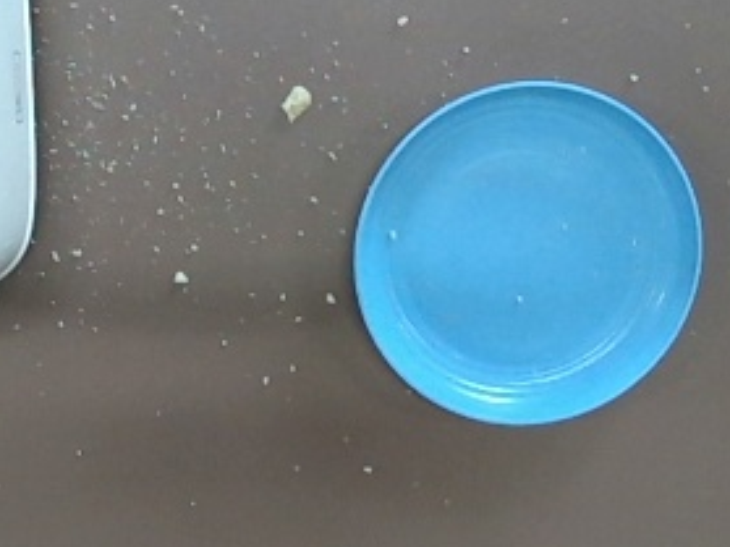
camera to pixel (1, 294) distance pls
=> Somewhere near 58.4 cm.
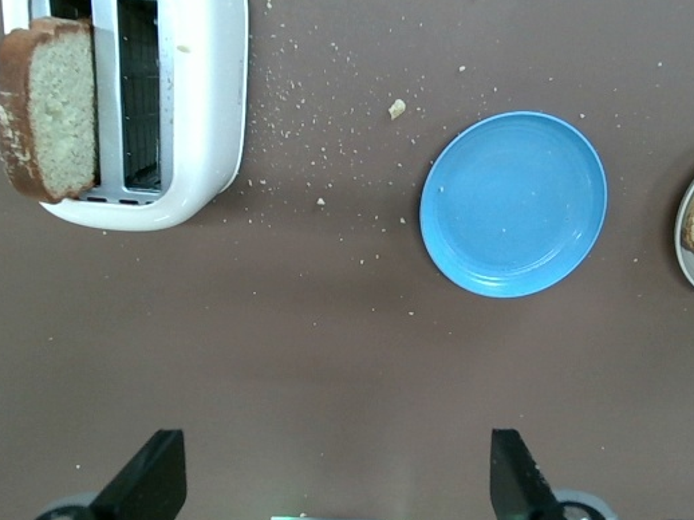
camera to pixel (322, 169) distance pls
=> Somewhere near 53.3 cm.
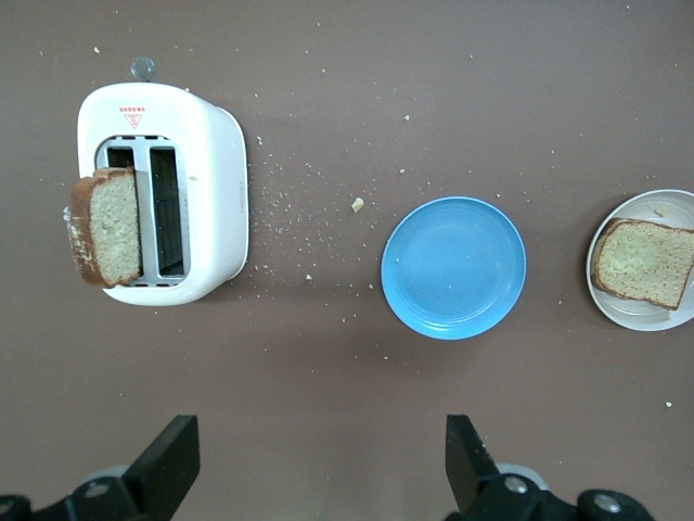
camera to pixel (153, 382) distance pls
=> Somewhere near 62.1 cm.
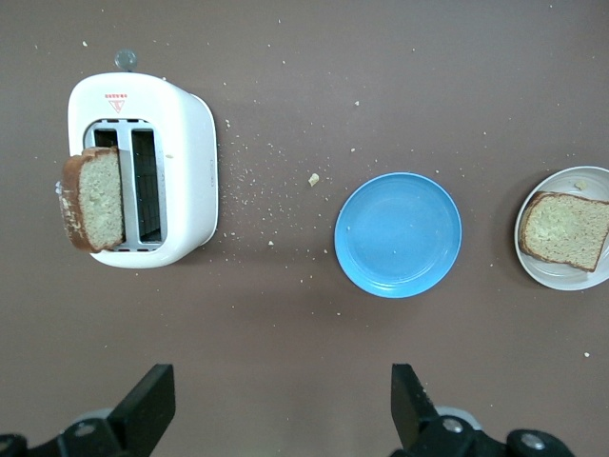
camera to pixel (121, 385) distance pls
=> Somewhere near 63.8 cm.
